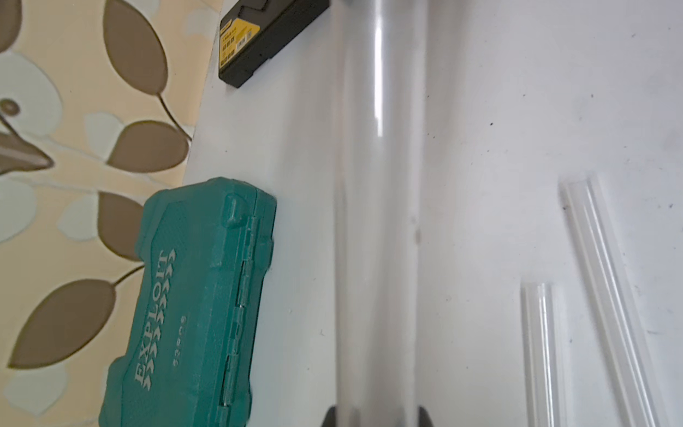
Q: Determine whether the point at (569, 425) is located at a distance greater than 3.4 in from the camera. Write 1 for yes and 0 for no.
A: 1
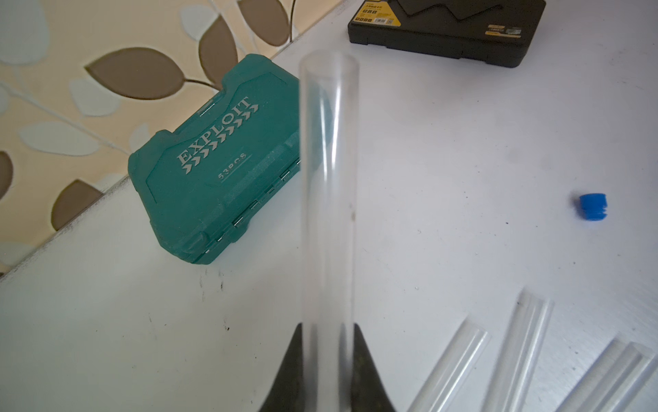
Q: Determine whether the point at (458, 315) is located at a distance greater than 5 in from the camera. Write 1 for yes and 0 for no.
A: 1
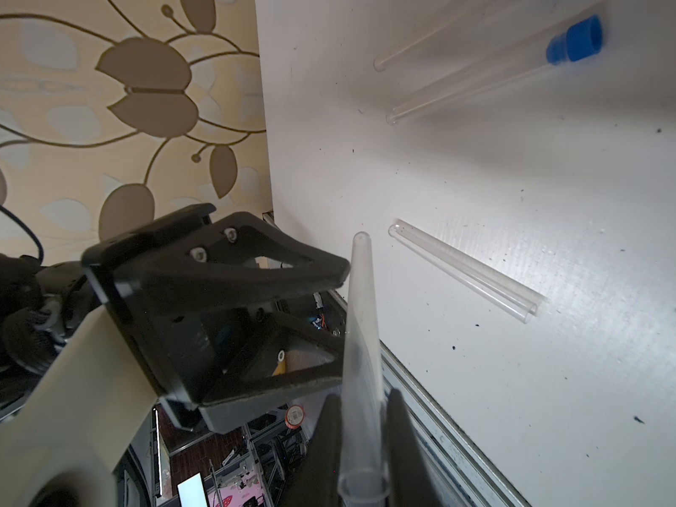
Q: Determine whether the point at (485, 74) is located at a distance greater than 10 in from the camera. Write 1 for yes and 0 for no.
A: 0
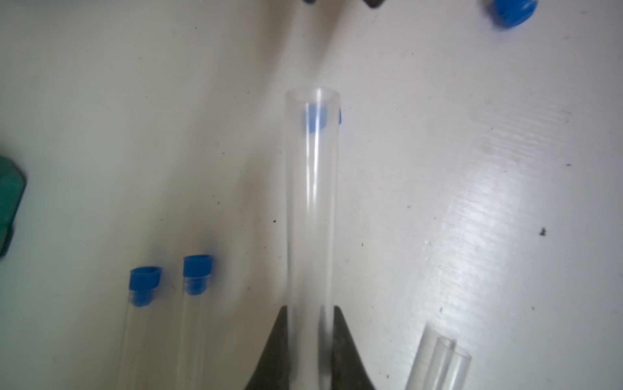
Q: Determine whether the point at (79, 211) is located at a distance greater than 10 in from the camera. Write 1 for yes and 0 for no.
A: 0
